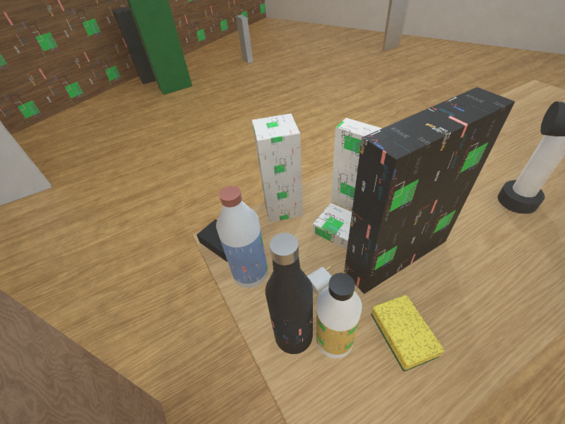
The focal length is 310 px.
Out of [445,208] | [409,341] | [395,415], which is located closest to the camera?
[395,415]

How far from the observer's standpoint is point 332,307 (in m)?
0.371

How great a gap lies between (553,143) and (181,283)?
1.341m

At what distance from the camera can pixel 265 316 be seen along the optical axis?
511mm

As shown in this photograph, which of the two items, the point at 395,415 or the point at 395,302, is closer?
the point at 395,415

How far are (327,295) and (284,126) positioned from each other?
29.7 centimetres

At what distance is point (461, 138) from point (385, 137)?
100mm

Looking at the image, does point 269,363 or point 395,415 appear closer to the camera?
point 395,415

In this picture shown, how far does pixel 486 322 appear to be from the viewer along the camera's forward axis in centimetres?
47.9

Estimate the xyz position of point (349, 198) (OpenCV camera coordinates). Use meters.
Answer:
(0.139, -0.027, 0.644)

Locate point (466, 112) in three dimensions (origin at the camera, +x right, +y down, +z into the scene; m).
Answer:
(0.224, -0.121, 0.376)

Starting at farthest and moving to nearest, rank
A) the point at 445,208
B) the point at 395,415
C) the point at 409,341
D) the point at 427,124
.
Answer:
1. the point at 445,208
2. the point at 409,341
3. the point at 395,415
4. the point at 427,124

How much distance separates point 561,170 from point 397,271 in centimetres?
49.9

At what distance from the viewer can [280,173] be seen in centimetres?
56.7

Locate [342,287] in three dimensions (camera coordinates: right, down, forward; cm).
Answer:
(7.0, 8.8, 35.7)

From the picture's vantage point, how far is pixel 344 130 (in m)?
0.544

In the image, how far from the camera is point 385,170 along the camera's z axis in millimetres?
344

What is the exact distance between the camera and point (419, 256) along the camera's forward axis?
560 millimetres

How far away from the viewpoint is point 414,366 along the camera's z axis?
1.428ft

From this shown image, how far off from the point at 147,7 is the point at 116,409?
2.659m

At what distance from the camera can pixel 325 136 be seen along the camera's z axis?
84.49 inches

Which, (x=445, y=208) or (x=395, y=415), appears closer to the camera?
(x=395, y=415)

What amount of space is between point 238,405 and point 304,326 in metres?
0.836
